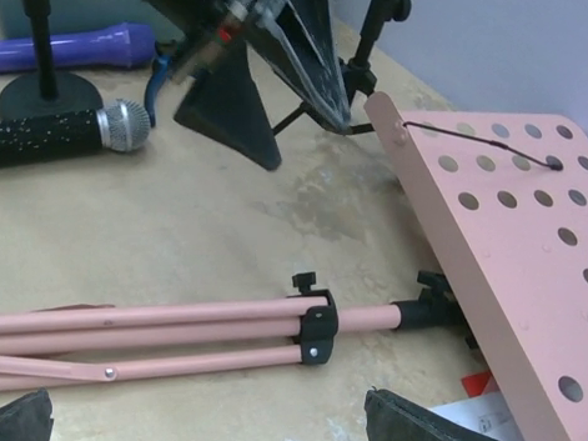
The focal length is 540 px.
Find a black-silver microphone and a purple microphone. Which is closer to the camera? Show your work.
Black-silver microphone: at (14, 143), depth ≈ 50.2 cm
Purple microphone: at (120, 45), depth ≈ 60.9 cm
Compare the depths: 50.2 < 60.9
Closer to the camera: black-silver microphone
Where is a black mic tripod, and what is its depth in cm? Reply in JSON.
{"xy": [388, 5], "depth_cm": 48.1}
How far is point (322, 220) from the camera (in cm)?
52.9
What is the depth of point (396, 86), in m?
0.69
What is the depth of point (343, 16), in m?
0.78
